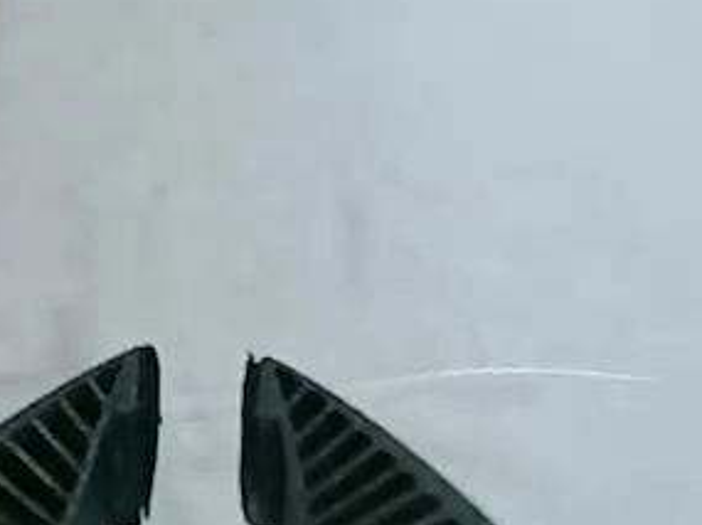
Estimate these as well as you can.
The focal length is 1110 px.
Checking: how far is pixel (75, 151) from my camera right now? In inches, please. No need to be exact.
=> Approximately 11 inches.
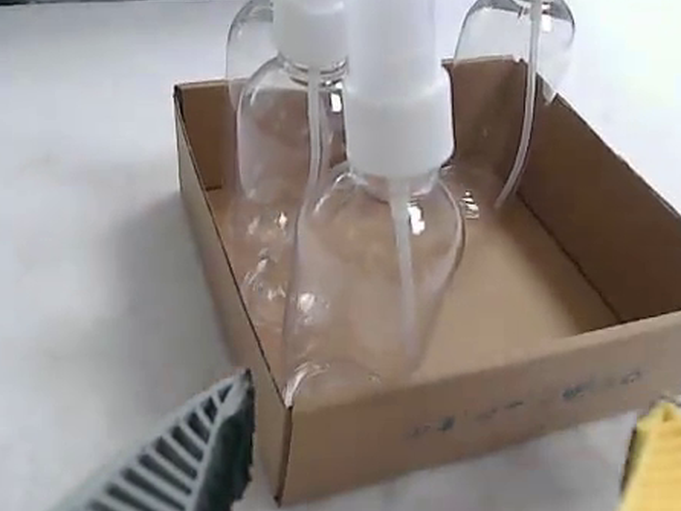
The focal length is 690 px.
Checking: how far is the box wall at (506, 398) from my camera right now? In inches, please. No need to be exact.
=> Approximately 8 inches.
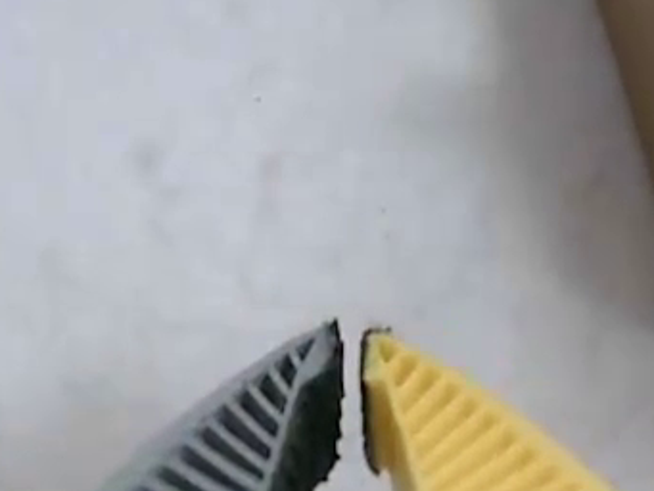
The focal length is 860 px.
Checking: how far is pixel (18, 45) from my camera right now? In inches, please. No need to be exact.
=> Approximately 10 inches.
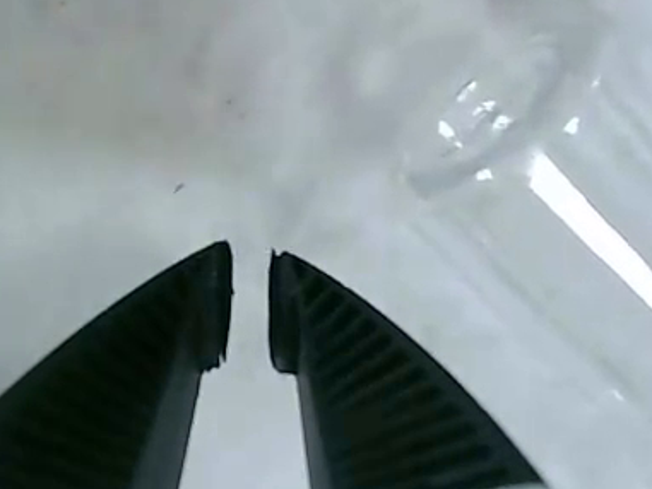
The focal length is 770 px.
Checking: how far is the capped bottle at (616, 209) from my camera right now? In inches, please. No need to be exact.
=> Approximately 7 inches.
